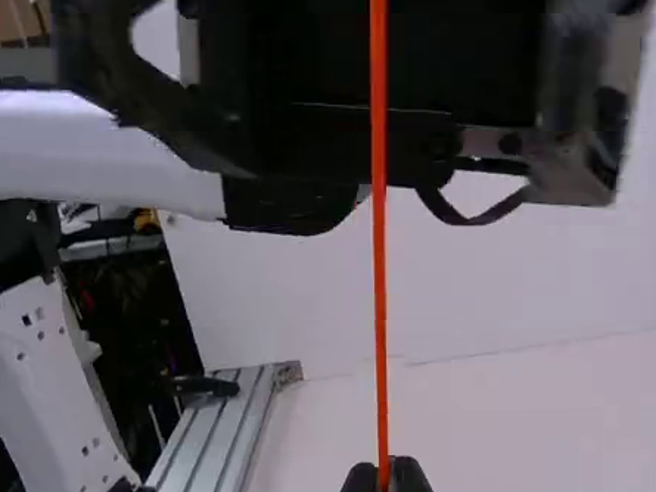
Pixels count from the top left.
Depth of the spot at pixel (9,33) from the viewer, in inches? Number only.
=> 97.4
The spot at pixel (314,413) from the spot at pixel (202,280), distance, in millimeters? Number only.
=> 266
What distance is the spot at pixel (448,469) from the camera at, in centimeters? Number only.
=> 68.0
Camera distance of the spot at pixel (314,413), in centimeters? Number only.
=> 85.4
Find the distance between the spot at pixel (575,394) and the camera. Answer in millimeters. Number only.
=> 765
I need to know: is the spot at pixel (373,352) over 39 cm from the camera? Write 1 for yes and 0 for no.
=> 1
